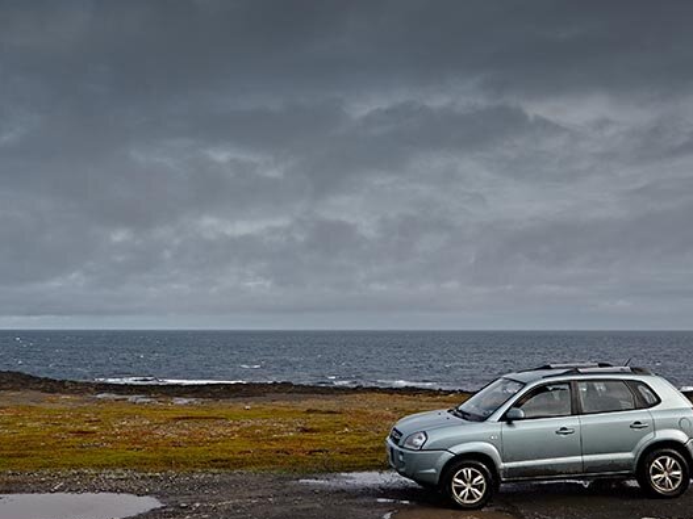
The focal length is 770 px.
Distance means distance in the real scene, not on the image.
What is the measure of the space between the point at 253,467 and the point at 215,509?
235 inches

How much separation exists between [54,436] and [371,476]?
16703 millimetres

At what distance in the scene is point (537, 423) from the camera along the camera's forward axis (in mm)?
14601

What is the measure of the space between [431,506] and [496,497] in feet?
4.88

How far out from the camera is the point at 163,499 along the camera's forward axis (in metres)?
15.6

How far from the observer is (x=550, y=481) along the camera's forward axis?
15374mm

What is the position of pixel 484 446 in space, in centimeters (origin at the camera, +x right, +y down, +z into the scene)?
(251, 343, 1429)

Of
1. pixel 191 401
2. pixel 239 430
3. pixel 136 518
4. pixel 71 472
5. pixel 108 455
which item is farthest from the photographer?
pixel 191 401

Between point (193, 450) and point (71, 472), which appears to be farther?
point (193, 450)

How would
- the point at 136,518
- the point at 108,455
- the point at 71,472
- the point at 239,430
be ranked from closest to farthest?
the point at 136,518
the point at 71,472
the point at 108,455
the point at 239,430

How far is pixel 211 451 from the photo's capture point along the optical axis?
24222 mm

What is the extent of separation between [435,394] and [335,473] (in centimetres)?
4833

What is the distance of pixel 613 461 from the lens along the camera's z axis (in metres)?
14.9

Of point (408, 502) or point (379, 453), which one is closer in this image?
point (408, 502)

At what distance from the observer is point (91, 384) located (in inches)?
3043

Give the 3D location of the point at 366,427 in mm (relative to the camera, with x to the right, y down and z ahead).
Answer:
(812, 7174, 32794)

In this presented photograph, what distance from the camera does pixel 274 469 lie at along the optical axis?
1975 cm

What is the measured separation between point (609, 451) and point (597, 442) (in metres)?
0.30

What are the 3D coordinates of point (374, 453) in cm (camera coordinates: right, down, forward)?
(79, 574, 2272)

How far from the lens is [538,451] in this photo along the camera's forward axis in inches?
572

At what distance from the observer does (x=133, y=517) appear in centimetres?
1401

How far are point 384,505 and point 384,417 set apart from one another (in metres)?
25.2
